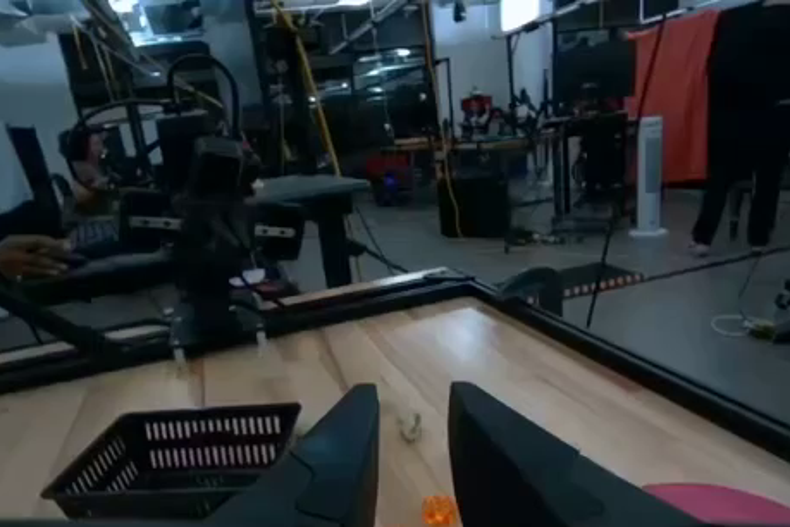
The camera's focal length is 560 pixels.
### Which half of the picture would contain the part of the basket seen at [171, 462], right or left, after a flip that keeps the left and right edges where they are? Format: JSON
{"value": "left"}

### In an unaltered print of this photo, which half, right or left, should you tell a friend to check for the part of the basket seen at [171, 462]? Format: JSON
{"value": "left"}

